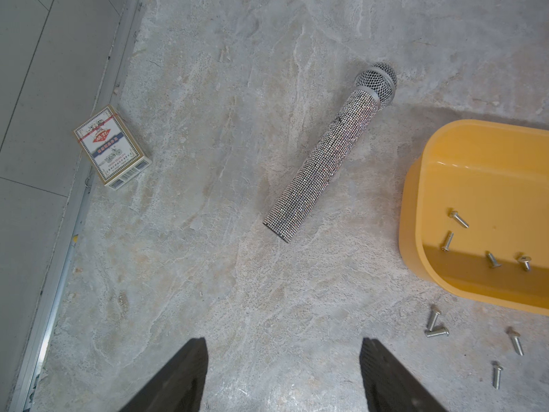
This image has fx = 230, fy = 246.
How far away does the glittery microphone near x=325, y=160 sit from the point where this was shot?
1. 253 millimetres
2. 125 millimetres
1
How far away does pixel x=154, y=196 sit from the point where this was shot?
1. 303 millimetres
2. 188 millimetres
1
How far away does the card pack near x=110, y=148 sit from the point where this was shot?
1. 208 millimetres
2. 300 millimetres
2
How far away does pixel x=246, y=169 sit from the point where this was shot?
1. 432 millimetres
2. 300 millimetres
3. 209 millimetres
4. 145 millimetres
2
